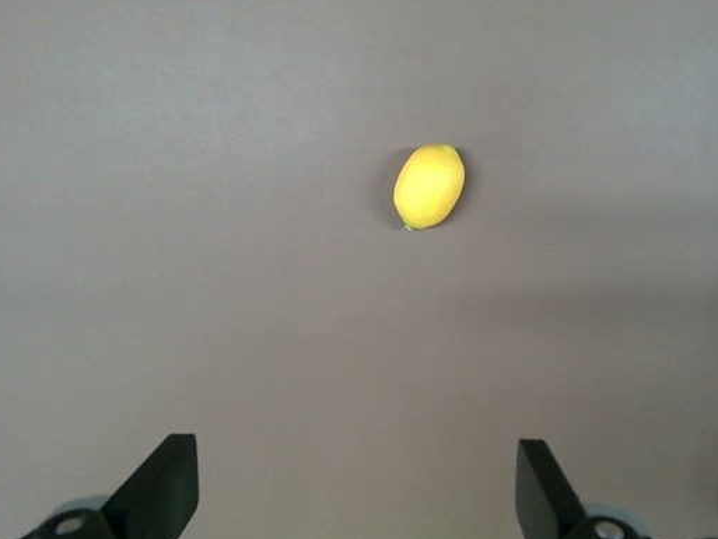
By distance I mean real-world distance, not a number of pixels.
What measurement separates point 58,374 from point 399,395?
407mm

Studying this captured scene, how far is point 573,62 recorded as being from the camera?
1.736ft

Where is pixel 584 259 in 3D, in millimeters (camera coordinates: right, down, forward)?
(243, -11, 570)

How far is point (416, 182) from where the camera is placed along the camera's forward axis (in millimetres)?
520

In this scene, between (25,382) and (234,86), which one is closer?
(234,86)

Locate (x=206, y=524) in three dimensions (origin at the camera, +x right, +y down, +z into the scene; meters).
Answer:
(-0.189, 0.318, 0.691)

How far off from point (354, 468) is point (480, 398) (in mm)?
174

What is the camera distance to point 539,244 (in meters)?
0.572

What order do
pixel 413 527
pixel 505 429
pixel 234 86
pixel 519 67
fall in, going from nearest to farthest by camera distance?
pixel 519 67 → pixel 234 86 → pixel 505 429 → pixel 413 527

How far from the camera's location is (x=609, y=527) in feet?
0.338

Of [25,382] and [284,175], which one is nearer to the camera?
[284,175]

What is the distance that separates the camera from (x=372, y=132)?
22.29 inches

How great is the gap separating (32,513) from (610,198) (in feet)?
2.603

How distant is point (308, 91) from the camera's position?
564 mm

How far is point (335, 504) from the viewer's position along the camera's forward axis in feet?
2.185

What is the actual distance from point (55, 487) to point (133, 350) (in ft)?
0.717

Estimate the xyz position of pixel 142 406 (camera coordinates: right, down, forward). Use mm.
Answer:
(-258, 164, 664)

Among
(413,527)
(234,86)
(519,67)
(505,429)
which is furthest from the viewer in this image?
(413,527)

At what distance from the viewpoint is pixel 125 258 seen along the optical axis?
24.63 inches

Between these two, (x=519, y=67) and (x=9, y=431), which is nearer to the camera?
(x=519, y=67)

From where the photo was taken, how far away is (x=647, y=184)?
0.546 metres

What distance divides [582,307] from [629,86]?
0.771ft

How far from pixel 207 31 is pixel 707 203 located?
21.67 inches
